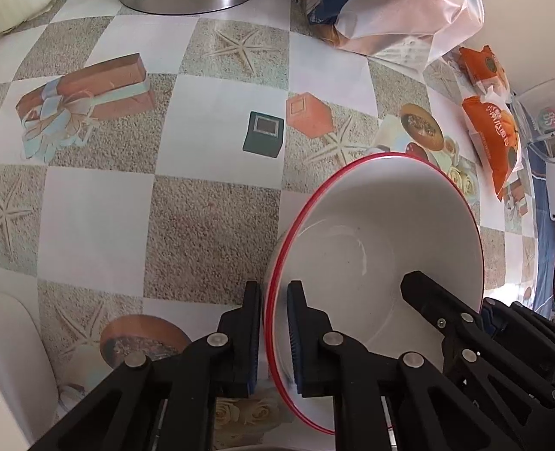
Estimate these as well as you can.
measured depth of the surface at (185,186) ... 12.5 cm
measured depth of the surface at (118,330) ... 10.8 cm
measured depth of the surface at (443,36) ... 11.9 cm
measured depth of the surface at (128,218) ... 11.5 cm
measured depth of the surface at (226,225) ... 12.9 cm
